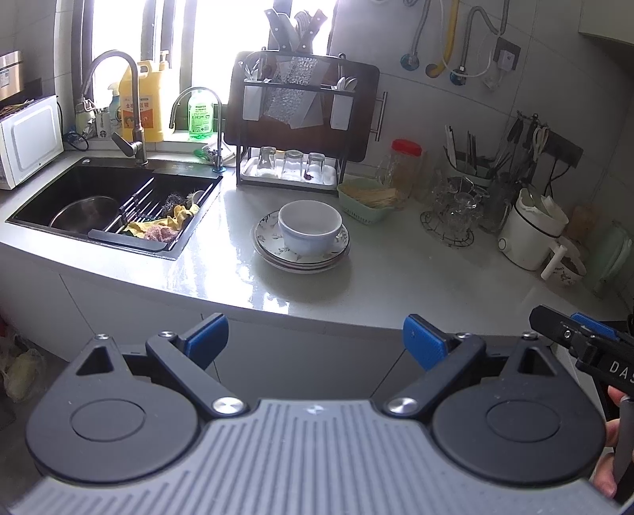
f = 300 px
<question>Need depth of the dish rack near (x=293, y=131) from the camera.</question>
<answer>78.8 centimeters</answer>
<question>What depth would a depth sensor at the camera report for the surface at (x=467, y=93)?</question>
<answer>75.6 centimeters</answer>
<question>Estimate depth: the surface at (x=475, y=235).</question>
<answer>80.3 centimeters</answer>
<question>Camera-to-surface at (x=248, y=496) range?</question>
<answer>3.4 centimeters</answer>
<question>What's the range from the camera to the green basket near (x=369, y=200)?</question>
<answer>73.2 centimeters</answer>
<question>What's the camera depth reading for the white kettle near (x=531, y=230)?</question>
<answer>64.8 centimeters</answer>
